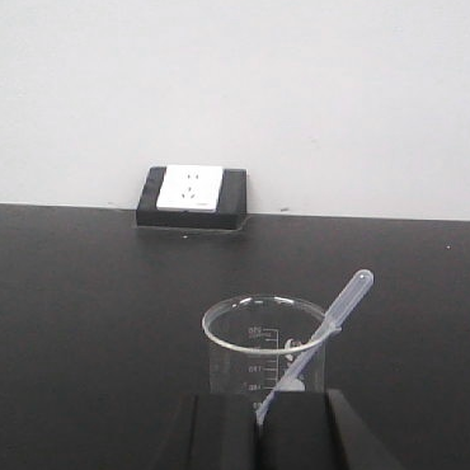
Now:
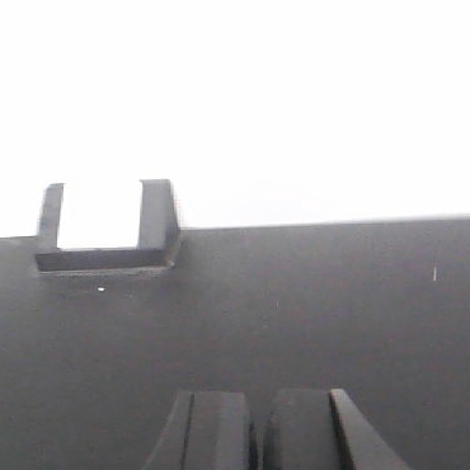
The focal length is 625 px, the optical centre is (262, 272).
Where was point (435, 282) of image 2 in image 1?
[447, 249]
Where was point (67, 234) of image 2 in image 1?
[163, 199]
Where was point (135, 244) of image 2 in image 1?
[214, 209]
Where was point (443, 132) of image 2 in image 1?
[463, 149]
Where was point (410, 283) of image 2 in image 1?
[428, 249]
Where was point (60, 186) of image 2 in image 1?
[162, 168]
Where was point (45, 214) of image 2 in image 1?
[147, 184]
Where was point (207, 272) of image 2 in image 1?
[268, 234]
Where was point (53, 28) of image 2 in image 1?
[178, 47]
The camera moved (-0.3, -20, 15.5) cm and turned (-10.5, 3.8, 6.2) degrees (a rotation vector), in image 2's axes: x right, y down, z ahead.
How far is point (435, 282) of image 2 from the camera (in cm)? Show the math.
In image 1: (447, 249)
Lens distortion: small
With the camera's turn undone = (447, 249) rotated by (10.5, -3.8, -6.2) degrees = (397, 116)
Parallax in y = 116 - 282 = -166 px
Pixels from centre = 116 - 272 = -156 px
Depth = (focal length × move down - pixels from centre × move ahead) / parallax = (625 × (-20) - (-156) × 15.5) / (-166) = (-12500 - (-2418)) / (-166) = -10082 / (-166) = 60.7 cm
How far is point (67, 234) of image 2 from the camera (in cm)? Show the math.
In image 1: (163, 199)
Lens distortion: small
With the camera's turn undone = (163, 199) rotated by (10.5, -3.8, -6.2) degrees = (101, 92)
Parallax in y = 92 - 234 = -142 px
Pixels from centre = 92 - 272 = -180 px
Depth = (focal length × move down - pixels from centre × move ahead) / parallax = (625 × (-20) - (-180) × 15.5) / (-142) = (-12500 - (-2790)) / (-142) = -9710 / (-142) = 68.4 cm
